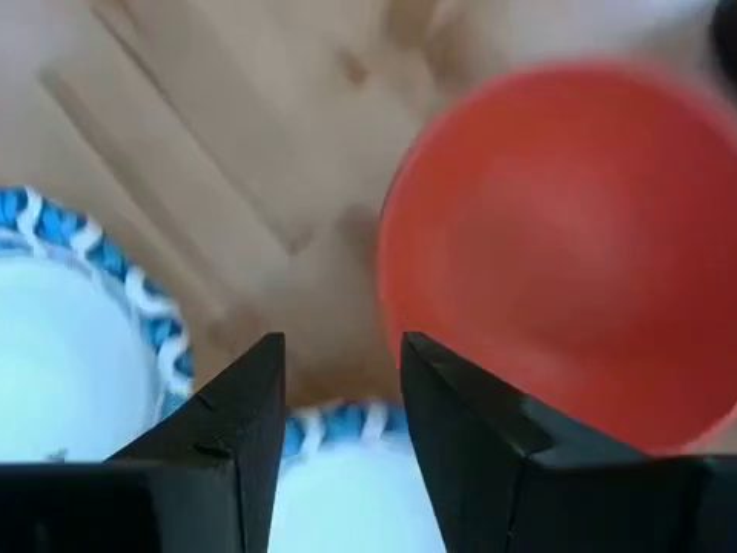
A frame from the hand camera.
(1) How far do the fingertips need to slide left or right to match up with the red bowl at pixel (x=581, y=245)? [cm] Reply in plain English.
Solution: The arm's lateral step to align the jaws with the red bowl at pixel (x=581, y=245) is 11.3 centimetres right.
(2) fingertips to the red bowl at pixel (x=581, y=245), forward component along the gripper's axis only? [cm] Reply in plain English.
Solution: Ignoring sideways offset, the red bowl at pixel (x=581, y=245) is ahead of the fingertips along the gripper's axis by 12.1 centimetres.
